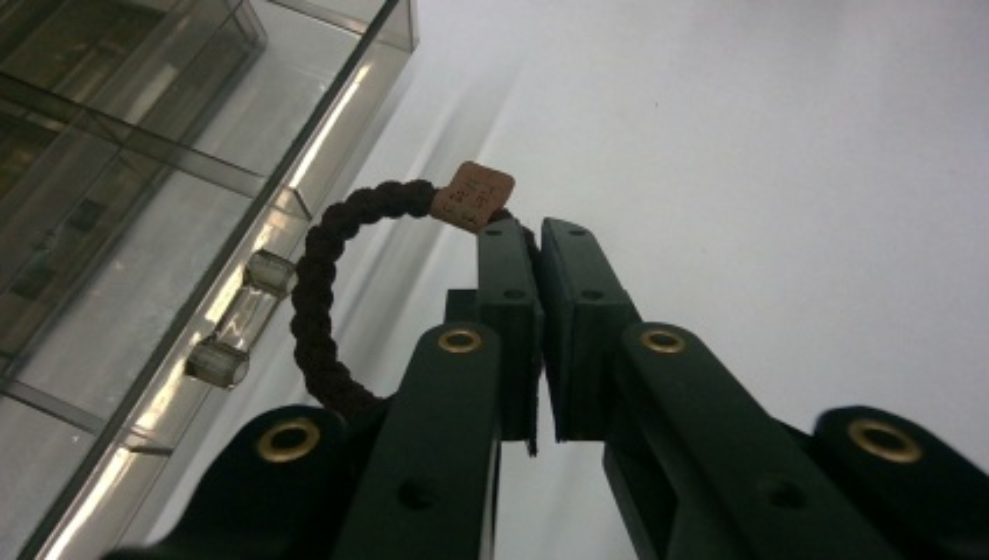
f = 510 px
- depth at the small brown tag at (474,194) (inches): 4.1
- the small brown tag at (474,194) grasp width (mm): 11
